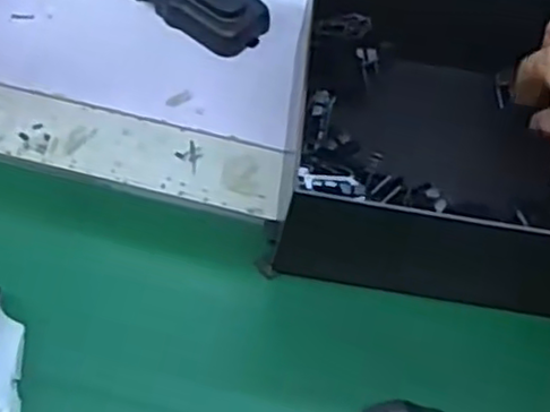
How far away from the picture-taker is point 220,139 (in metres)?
0.47

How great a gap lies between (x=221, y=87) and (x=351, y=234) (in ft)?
0.45

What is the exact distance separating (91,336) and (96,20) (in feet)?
0.72

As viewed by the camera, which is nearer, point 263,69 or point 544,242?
point 544,242

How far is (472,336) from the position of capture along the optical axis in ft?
1.59

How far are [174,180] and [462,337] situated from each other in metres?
0.21

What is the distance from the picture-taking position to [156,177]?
44.8 centimetres

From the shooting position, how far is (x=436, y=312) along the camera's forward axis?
492 millimetres

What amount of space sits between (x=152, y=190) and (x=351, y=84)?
0.501ft

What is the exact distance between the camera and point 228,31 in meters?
0.50

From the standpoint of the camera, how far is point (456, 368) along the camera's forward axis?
485mm

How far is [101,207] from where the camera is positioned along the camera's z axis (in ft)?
1.56

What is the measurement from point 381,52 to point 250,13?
0.09 meters

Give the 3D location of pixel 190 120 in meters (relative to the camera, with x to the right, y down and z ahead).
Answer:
(-0.055, -0.056, 0.472)

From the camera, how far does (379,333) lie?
1.634 ft

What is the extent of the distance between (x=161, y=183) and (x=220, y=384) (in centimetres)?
14.7

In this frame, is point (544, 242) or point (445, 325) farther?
point (445, 325)

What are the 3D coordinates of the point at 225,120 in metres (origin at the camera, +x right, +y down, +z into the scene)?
(-0.032, -0.056, 0.475)

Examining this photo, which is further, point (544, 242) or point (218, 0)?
point (218, 0)

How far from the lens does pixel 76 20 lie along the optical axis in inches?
19.89

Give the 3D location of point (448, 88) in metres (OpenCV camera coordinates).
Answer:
(0.117, -0.080, 0.509)
